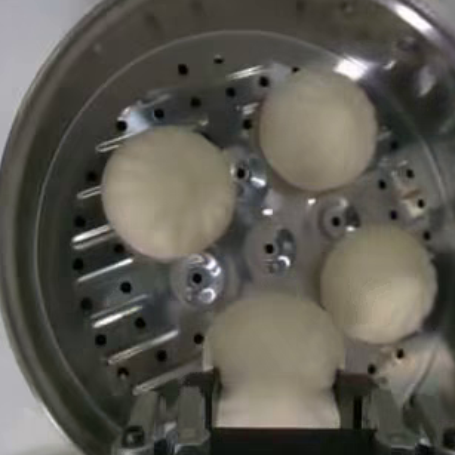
(1) How wide do my fingers need to spread to hold the pale blob @ (168, 197)?
(A) 1.6 inches
(B) 2.7 inches
Solution: (B) 2.7 inches
(2) Tell me the distance from the viewpoint to the pale blob @ (168, 197).
(A) 5.4 inches
(B) 1.6 inches
(C) 3.0 inches
(D) 10.0 inches
Solution: (D) 10.0 inches
